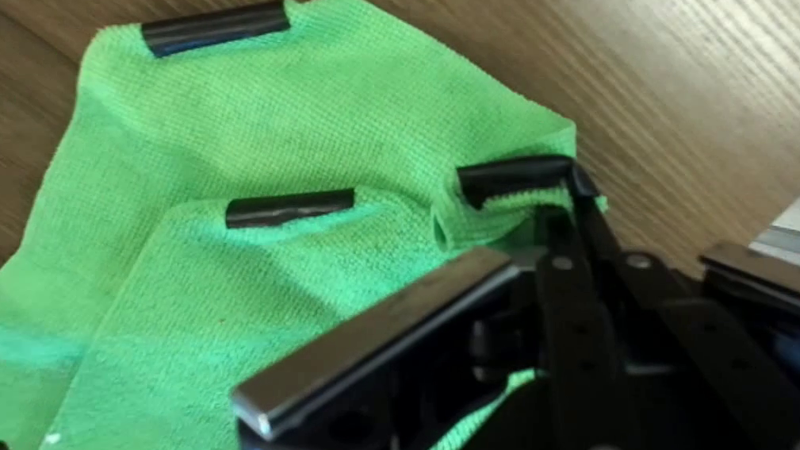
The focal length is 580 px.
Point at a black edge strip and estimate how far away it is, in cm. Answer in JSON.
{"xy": [195, 31], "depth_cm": 18.9}
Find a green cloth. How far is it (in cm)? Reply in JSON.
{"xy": [143, 305], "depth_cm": 20.0}
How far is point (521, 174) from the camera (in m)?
0.175
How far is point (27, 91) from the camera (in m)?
0.206
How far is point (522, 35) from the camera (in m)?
0.205
